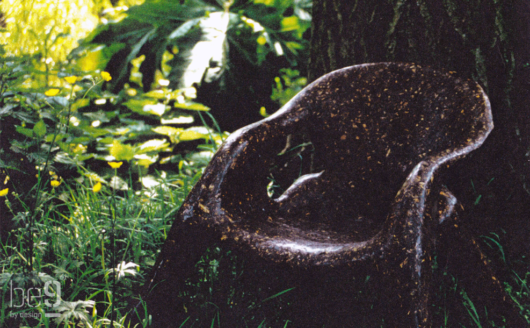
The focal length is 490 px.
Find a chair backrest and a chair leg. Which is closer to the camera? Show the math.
Chair backrest: pixel (364, 136), depth ≈ 95.5 cm
Chair leg: pixel (476, 272), depth ≈ 81.4 cm
Comparison: 81.4 < 95.5
Answer: chair leg
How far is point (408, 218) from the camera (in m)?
0.67
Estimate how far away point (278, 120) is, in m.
0.87
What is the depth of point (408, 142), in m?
0.93
